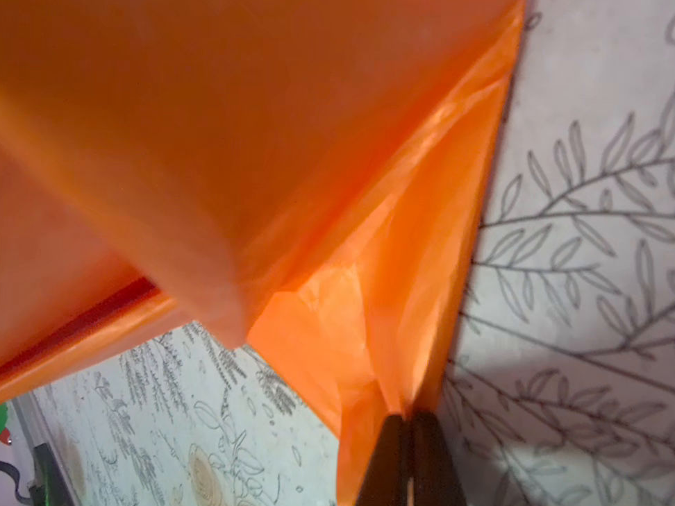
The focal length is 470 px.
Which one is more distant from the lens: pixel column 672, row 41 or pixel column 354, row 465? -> Pixel column 354, row 465, I'd say.
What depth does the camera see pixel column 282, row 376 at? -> It's 14.2 centimeters away.
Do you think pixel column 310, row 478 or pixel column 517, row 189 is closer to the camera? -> Pixel column 517, row 189.
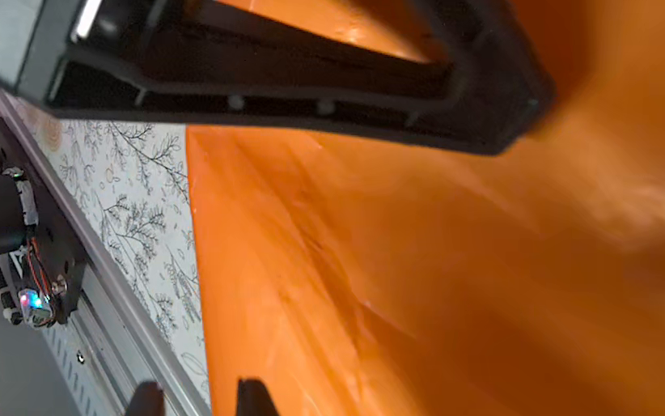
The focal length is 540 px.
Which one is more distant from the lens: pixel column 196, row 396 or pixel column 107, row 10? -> Pixel column 196, row 396, I'd say.
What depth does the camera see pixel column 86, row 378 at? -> It's 40.5 centimeters away.
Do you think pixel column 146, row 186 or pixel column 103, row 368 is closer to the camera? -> Pixel column 146, row 186.
